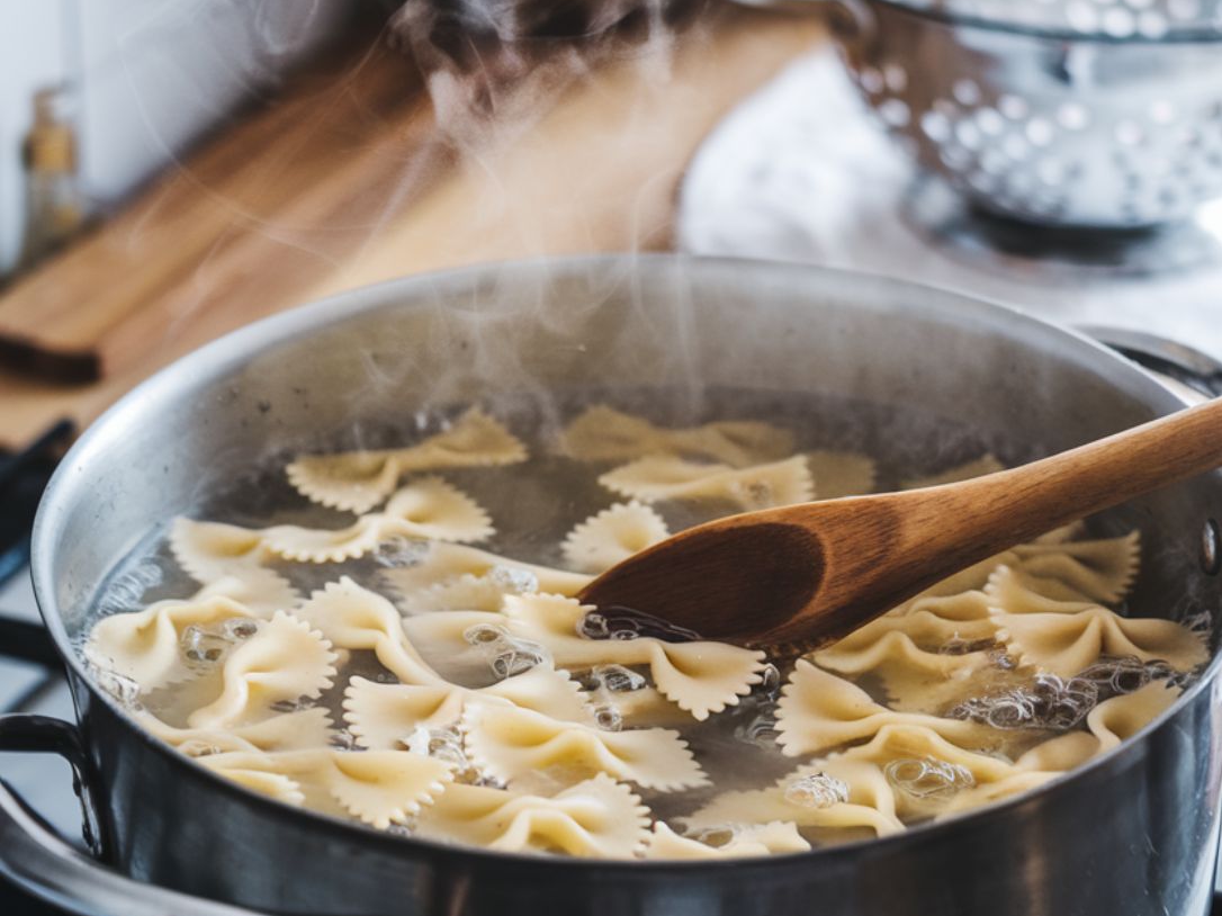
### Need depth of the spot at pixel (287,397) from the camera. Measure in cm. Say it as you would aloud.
fifty-eight centimetres

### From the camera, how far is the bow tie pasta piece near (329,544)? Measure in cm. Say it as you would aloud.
fifty-eight centimetres

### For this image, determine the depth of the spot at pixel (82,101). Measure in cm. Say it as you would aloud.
seventy-eight centimetres

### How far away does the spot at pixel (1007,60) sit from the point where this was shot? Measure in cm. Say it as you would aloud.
seventy centimetres

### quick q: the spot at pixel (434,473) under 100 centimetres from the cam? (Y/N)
Y

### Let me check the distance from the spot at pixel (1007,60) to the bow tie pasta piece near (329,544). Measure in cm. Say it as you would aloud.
twenty-three centimetres

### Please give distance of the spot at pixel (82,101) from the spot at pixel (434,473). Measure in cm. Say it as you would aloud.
twenty-four centimetres

